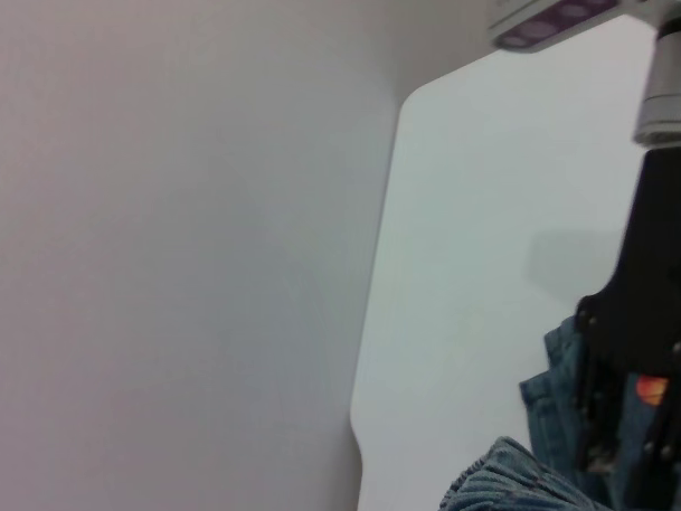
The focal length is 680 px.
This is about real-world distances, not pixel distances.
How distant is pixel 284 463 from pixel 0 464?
0.682ft

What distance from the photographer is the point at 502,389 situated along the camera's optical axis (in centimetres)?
50.3

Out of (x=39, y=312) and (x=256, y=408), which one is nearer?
(x=39, y=312)

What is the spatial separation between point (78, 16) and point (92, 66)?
3.3cm

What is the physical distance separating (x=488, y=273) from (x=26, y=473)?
370 mm

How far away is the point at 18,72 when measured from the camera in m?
0.395

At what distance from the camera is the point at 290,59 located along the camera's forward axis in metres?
0.597

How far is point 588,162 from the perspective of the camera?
1.832 feet

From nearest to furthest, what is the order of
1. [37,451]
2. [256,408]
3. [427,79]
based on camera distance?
[37,451] → [256,408] → [427,79]

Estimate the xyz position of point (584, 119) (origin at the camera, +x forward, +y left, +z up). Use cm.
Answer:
(58.6, -20.7, 11.6)

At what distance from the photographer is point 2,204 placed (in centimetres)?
37.1

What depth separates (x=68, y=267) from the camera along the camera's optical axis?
1.292ft

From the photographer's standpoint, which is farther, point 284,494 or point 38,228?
point 284,494

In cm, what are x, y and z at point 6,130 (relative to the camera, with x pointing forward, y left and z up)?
(38.2, 18.6, 7.0)

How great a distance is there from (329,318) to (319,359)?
39 millimetres

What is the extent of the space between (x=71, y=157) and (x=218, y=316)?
14.2 centimetres

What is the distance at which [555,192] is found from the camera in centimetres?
56.5

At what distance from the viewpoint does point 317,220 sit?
1.926 ft

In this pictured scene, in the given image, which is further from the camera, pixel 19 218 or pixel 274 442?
pixel 274 442

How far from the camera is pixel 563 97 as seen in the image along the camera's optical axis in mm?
615

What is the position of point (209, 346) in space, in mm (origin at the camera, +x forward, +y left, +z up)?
(462, 89, -62)

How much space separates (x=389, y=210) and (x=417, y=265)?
88 mm

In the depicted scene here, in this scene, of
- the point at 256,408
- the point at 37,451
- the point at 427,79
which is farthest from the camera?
the point at 427,79
